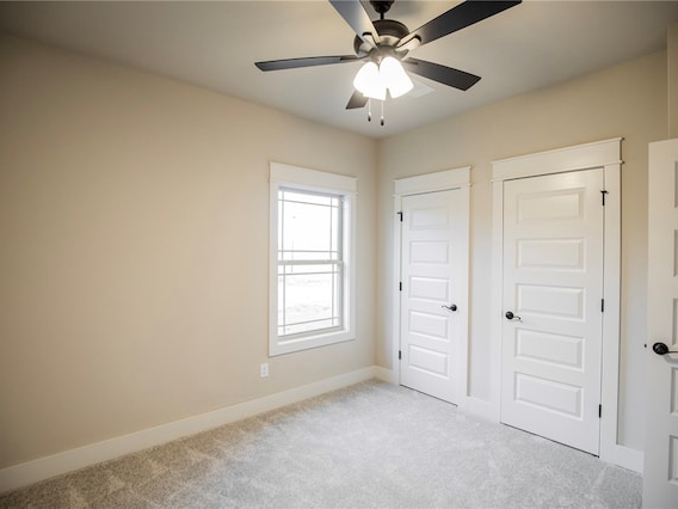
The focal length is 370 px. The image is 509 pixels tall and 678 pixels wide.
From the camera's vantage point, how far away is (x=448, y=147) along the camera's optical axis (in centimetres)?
357

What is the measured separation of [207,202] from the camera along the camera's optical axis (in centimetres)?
302

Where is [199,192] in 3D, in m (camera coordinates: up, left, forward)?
(0.50, 1.12, 2.98)

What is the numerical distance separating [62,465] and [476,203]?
368 centimetres

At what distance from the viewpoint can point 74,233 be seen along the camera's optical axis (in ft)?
8.03

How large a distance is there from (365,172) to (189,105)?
77.4 inches

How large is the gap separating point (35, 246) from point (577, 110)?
3.86 metres

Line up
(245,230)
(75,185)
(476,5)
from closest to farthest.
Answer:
(476,5)
(75,185)
(245,230)

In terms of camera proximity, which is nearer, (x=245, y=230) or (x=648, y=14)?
(x=648, y=14)

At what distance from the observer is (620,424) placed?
99.5 inches

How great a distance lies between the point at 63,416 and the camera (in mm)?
2413

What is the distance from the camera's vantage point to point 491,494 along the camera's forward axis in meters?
2.21

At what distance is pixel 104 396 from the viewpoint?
8.37 ft

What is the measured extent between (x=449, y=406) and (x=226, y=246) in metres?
2.53

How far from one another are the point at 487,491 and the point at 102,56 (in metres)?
3.76

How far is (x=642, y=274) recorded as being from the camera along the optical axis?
246cm

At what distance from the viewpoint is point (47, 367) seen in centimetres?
236

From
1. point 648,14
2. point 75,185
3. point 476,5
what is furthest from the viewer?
point 75,185

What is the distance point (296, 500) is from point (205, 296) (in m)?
1.63

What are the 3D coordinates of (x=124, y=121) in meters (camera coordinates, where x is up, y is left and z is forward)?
(0.95, 1.53, 2.64)

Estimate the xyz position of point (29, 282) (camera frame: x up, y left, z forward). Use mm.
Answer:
(-175, 1931, 2303)

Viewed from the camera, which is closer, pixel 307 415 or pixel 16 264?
pixel 16 264

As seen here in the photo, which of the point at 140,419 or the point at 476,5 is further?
the point at 140,419
